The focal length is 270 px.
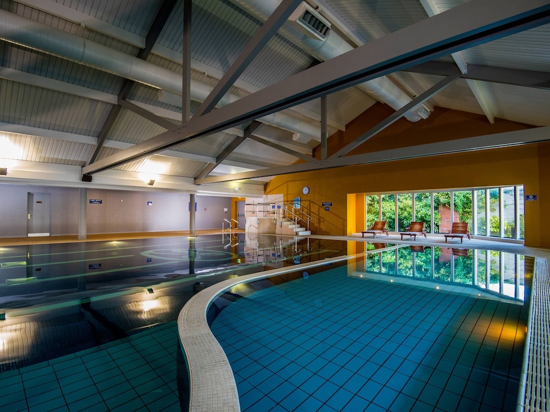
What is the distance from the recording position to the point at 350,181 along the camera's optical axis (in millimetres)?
13406

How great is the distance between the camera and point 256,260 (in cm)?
720

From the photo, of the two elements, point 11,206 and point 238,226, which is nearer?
point 11,206

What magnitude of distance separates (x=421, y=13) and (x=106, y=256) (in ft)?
31.0

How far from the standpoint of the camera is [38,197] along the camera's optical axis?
12859 millimetres

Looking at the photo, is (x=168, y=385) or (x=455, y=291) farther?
(x=455, y=291)

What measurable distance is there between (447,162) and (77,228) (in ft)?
57.9

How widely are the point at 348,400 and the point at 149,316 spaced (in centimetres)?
255

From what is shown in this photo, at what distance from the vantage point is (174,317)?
11.0 feet

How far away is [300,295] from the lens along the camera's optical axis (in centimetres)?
433

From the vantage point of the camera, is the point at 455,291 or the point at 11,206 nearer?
the point at 455,291

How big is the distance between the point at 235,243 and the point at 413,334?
8.88 metres

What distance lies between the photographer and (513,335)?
2914 mm

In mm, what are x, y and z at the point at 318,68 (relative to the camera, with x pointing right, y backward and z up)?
(498, -3145, 1590)

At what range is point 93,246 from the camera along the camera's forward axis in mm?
9820

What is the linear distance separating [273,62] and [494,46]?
549 cm

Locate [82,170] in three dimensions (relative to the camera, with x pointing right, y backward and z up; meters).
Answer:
(-7.31, -10.36, 1.35)

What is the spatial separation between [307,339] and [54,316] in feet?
10.4

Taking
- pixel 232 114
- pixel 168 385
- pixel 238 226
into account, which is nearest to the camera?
pixel 168 385

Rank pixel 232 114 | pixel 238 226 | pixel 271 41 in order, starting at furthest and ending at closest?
pixel 238 226 → pixel 271 41 → pixel 232 114

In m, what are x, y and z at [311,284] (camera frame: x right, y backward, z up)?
(0.67, -4.96, -1.43)

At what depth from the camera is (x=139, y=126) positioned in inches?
366

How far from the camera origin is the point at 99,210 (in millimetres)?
14281
